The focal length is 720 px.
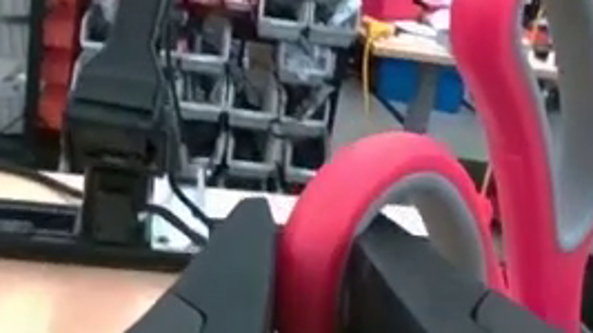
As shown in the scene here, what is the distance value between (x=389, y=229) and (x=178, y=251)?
51.8cm

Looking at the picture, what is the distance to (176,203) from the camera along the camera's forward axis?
659 millimetres

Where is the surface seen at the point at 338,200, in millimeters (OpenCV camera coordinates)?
(5, 4, 94)

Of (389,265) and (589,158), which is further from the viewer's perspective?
(589,158)

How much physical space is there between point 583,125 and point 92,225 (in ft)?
1.646

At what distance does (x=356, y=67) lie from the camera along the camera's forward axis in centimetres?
230.0

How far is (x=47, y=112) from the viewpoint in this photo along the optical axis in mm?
2431

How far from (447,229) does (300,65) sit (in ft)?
6.867

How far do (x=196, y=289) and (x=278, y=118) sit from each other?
7.126 feet

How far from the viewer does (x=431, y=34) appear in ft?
8.042

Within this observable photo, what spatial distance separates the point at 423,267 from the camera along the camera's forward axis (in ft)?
0.274

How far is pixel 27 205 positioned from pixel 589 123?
56.8 centimetres

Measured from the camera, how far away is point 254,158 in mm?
2306

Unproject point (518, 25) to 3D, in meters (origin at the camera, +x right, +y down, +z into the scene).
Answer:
(0.032, -0.021, 0.106)

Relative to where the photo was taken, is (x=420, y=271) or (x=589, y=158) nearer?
(x=420, y=271)

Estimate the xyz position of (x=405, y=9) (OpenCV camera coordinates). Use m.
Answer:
(0.386, -0.566, 2.585)

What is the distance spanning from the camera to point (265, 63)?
7.299 ft

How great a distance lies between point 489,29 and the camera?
0.105m

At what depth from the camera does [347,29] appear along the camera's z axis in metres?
2.151
